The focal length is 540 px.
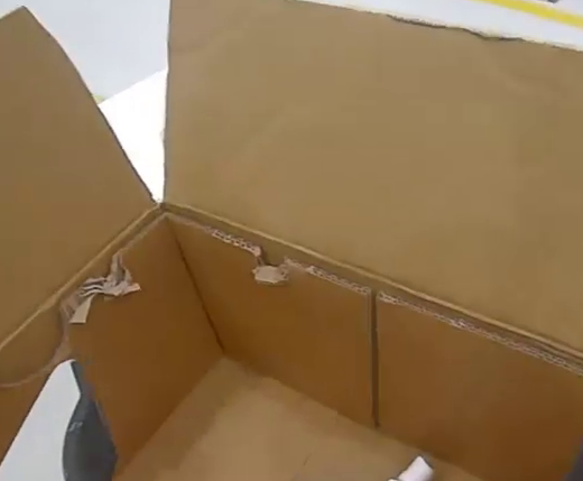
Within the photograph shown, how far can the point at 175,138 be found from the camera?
1.220ft

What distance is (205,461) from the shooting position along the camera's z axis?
1.262 feet

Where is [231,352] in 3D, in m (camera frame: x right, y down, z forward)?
(-0.052, 0.091, 0.437)

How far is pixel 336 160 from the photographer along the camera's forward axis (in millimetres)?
293

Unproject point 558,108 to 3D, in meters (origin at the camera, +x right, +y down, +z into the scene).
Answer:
(0.109, -0.055, 0.222)

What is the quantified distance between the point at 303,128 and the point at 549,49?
0.129m

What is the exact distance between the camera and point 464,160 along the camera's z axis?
0.249 metres

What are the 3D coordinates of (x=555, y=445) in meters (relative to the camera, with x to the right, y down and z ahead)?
(0.144, 0.112, 0.269)

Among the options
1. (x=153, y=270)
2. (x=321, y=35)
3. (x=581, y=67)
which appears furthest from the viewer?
(x=153, y=270)

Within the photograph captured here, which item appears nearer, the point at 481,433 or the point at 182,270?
the point at 481,433

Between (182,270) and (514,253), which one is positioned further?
(182,270)

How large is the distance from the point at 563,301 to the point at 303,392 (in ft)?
0.769

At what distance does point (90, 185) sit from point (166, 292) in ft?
0.281

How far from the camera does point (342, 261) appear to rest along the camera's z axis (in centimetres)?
30.2

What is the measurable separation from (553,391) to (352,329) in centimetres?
12.2

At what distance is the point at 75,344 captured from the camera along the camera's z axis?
32.9cm

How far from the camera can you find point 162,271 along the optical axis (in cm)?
37.4

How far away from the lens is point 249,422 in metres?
0.403

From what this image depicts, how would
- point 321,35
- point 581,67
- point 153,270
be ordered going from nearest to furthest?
point 581,67, point 321,35, point 153,270

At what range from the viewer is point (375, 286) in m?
0.290

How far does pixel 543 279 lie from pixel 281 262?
6.13 inches

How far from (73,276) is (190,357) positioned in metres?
0.124
